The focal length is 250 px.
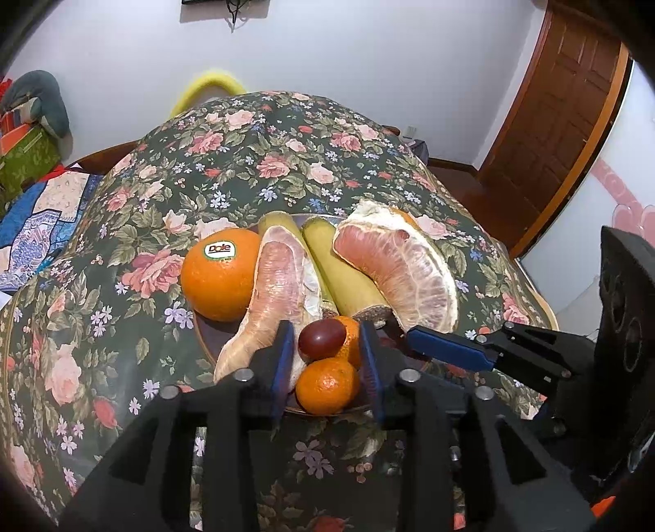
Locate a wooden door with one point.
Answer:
(565, 123)

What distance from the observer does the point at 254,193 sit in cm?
28.7

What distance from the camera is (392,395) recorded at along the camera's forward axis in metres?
0.070

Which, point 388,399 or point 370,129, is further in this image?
point 370,129

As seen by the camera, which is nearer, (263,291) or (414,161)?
(263,291)

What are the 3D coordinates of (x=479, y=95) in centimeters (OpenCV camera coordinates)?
(114.5, -127.4, 131.9)

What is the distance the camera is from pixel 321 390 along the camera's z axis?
10.9 centimetres

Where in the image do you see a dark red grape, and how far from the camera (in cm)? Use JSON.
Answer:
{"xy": [321, 339], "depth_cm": 11.9}

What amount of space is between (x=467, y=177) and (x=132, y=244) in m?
2.365

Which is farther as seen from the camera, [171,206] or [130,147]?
[130,147]

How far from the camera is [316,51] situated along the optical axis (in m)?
0.932

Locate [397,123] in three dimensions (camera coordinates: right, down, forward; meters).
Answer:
(0.461, -0.930, 1.441)

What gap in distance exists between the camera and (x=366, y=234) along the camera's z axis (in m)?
0.179

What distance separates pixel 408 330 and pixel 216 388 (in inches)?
4.71

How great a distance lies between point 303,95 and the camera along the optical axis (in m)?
0.478

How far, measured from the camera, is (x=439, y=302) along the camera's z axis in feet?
0.506

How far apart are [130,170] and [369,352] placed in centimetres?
47.5

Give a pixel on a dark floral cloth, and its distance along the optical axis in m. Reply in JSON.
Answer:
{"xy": [254, 164], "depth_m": 0.316}

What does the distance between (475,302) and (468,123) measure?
6.518 ft

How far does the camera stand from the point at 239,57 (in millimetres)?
842
